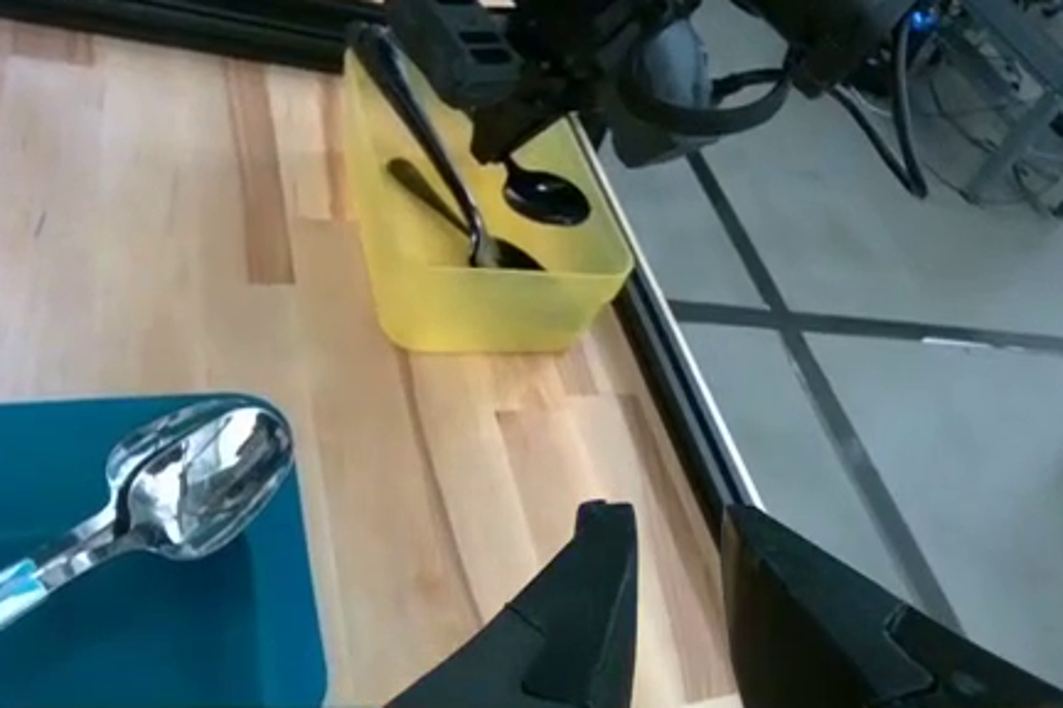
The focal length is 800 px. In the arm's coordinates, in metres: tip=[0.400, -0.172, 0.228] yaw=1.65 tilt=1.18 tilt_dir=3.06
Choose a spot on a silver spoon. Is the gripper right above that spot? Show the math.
Silver spoon: at (195, 468)
Where the gripper would land: below the image
Offset right in the image ≈ -0.100 m
Offset up in the image ≈ 0.106 m
Image right, in the arm's axes = (cos(yaw), sin(yaw)) = (cos(1.65), sin(1.65)) = (-0.079, 0.997)
Image up, in the arm's axes = (-sin(yaw), cos(yaw)) = (-0.997, -0.079)
Move = offset right × image right + offset up × image up = -0.100 × (-0.079, 0.997) + 0.106 × (-0.997, -0.079) = (-0.098, -0.108) m
Goal = tip + move = (0.400, -0.172) + (-0.098, -0.108) = (0.302, -0.280) m
Length of the move = √((-0.098)² + (-0.108)²) = 0.146 m
Lined up (within 0.02 m)? 0.146 ≥ 0.02, so no
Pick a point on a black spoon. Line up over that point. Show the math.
Black spoon: at (545, 195)
Where the gripper would land: below the image
Offset right in the image ≈ -0.002 m
Offset up in the image ≈ 0.331 m
Image right, in the arm's axes = (cos(yaw), sin(yaw)) = (cos(1.65), sin(1.65)) = (-0.079, 0.997)
Image up, in the arm's axes = (-sin(yaw), cos(yaw)) = (-0.997, -0.079)
Move = offset right × image right + offset up × image up = -0.002 × (-0.079, 0.997) + 0.331 × (-0.997, -0.079) = (-0.330, -0.028) m
Goal = tip + move = (0.400, -0.172) + (-0.330, -0.028) = (0.070, -0.200) m
Length of the move = √((-0.330)² + (-0.028)²) = 0.331 m
Lined up before moving (within 0.02 m)? 0.331 ≥ 0.02, so no
